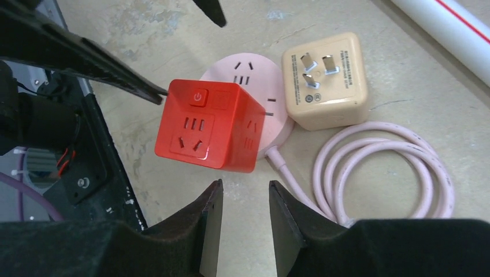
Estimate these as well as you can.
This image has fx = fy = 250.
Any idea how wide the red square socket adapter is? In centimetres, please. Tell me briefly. Around 7.9 cm across.
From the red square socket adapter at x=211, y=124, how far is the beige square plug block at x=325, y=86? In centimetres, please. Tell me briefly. Around 8.3 cm.
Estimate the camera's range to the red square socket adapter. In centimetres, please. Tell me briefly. Roughly 17.0 cm from the viewpoint.
